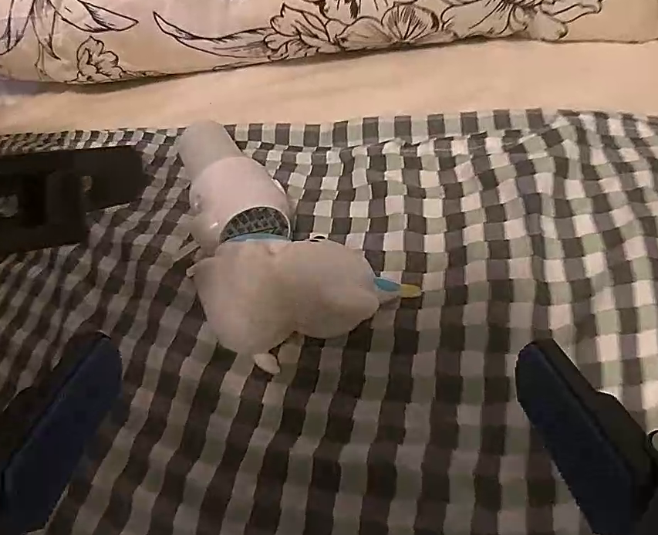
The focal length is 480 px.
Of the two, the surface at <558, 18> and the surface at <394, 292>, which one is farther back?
The surface at <558, 18>
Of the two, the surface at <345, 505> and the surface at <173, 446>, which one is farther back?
The surface at <173, 446>
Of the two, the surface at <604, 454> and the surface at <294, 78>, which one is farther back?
The surface at <294, 78>
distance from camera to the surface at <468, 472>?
14.6 centimetres
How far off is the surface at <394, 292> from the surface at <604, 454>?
12.3 centimetres
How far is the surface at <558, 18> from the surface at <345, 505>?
33.9 centimetres
